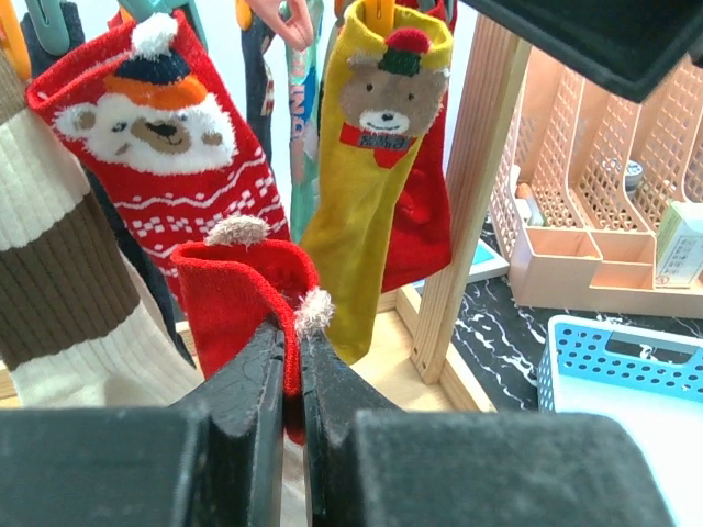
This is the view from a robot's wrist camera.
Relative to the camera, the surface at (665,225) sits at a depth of sixty-four centimetres.
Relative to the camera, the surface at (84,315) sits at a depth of twenty-one centimetres.
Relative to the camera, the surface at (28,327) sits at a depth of nineteen centimetres.
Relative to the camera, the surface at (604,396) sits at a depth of fifty-six centimetres.
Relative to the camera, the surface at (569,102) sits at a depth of seventy-seven centimetres.
